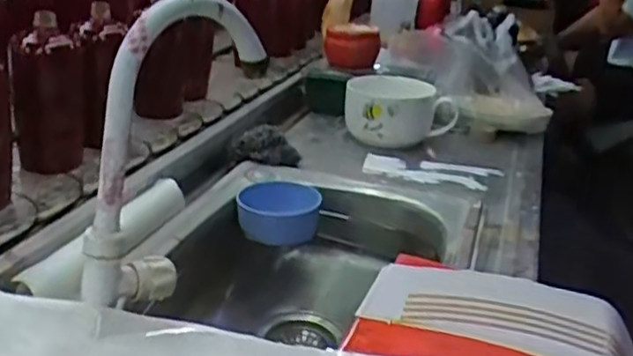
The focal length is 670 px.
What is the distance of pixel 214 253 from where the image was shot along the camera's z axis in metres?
0.992

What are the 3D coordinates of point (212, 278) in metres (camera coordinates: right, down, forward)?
(-0.156, 0.152, 1.013)

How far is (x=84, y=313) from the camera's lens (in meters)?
0.568

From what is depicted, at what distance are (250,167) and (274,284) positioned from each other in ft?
0.563

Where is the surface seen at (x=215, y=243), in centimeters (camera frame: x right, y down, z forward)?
(-14.8, 9.6, 98.2)

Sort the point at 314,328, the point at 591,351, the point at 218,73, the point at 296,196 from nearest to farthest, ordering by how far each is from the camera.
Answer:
the point at 591,351 → the point at 314,328 → the point at 296,196 → the point at 218,73

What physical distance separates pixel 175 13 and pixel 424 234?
475mm

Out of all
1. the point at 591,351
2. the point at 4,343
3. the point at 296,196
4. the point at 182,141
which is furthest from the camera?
the point at 182,141

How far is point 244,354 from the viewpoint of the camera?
546 mm

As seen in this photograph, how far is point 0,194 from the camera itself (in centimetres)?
73.8

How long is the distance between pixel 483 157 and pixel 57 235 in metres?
0.720

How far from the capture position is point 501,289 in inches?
26.79

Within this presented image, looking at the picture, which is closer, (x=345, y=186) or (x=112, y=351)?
(x=112, y=351)

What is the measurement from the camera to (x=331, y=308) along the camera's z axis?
92.0 centimetres

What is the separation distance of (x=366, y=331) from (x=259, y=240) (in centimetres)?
31.9

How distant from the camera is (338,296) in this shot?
35.62 inches

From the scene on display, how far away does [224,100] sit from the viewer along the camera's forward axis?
1184 mm

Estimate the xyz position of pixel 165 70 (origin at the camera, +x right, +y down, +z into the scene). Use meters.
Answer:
(-0.229, -0.162, 1.017)

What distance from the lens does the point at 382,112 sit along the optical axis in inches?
40.92

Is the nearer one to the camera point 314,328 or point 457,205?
point 314,328

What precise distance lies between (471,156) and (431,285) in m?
0.466

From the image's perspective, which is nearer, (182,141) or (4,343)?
(4,343)

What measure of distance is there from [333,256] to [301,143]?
31.6 cm
